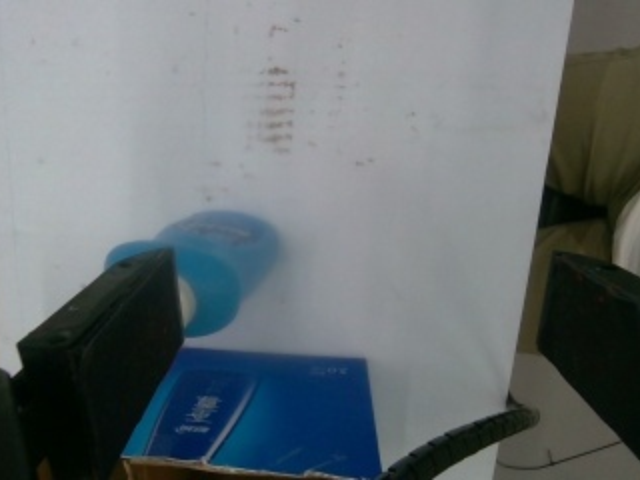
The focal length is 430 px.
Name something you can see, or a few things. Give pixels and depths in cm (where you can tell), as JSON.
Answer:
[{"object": "box", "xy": [267, 415], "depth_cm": 30.9}, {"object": "bottle", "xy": [223, 259]}]

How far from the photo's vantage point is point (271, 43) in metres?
0.363

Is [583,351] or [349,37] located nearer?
[583,351]

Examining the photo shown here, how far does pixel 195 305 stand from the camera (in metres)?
0.224

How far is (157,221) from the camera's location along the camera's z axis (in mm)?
392

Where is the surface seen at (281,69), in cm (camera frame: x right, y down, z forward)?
(-3.3, -14.5, 36.7)

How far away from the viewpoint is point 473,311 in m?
0.400

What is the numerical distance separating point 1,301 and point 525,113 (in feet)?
1.665

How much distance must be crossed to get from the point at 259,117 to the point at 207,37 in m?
0.079

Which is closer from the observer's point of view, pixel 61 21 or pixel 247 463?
pixel 247 463

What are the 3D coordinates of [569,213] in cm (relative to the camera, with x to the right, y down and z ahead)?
(31.7, -3.4, 55.2)

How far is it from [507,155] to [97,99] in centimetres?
35.9

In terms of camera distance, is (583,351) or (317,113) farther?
(317,113)

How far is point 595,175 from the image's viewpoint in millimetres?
508

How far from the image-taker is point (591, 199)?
1.749 ft

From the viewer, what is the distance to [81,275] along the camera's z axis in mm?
403

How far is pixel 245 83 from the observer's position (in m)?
0.370

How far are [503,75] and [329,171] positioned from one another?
163 millimetres
